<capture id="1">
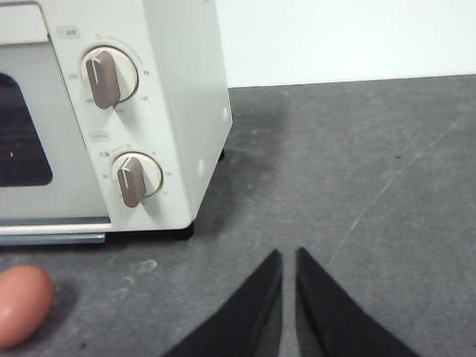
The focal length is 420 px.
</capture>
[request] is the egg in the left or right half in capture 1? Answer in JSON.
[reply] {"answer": "left"}
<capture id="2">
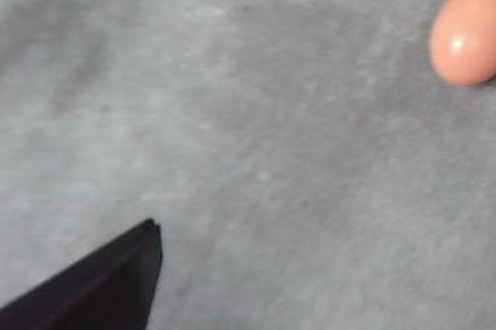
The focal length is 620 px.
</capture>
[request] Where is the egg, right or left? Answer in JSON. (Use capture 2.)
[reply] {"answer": "right"}
